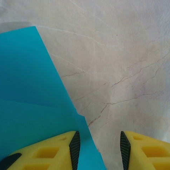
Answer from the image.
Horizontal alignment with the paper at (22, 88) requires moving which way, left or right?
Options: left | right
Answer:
left
